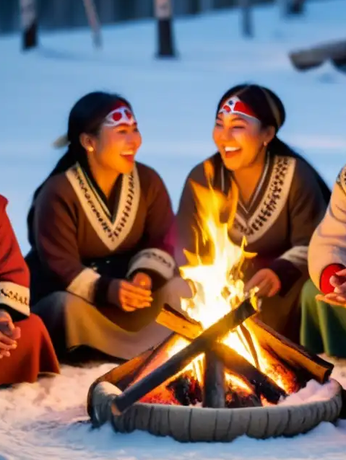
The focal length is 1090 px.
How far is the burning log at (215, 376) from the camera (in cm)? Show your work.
Edges: (213, 352), (213, 408)
Physical span ≈ 19.7 cm
Apparent span = 408 - 352 = 56 px
Distance = focal length × physical span / apparent span = 1090 × 19.7 / 56 = 383.4 cm
